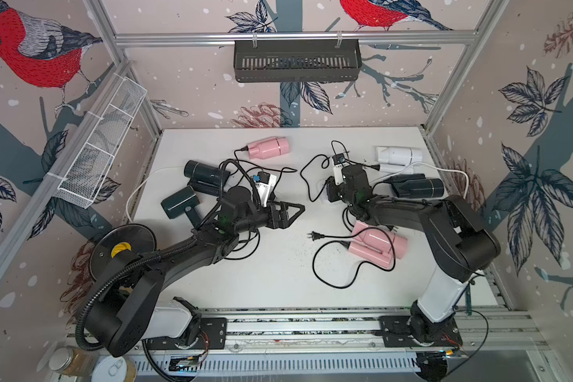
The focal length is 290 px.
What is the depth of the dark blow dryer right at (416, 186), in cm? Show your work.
Physical size ~ 17.0 cm
Endpoints: (391, 186), (442, 186)
Size in the image = 442 - 391 = 51 px
Depth = focal length * physical size / size in the image = 290 * 17.0 / 51 = 96.7 cm
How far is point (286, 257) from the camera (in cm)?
88.0
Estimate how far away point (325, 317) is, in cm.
78.1
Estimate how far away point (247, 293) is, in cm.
84.6
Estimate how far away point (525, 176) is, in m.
0.750
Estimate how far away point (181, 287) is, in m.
0.851
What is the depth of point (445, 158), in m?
1.163
